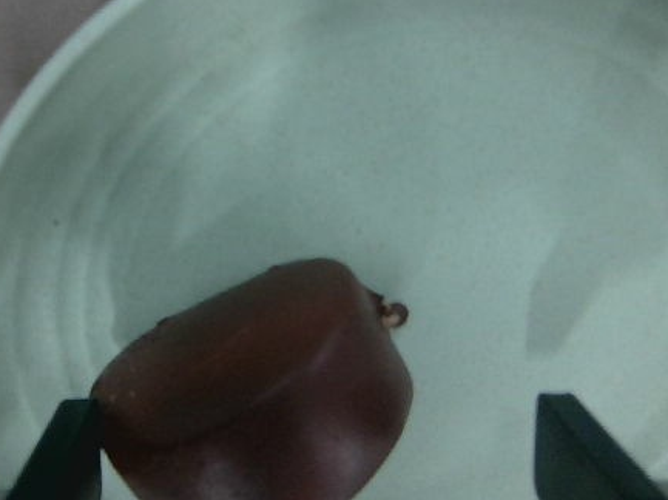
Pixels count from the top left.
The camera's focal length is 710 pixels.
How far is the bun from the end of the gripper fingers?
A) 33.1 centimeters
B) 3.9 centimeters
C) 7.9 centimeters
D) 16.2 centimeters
B
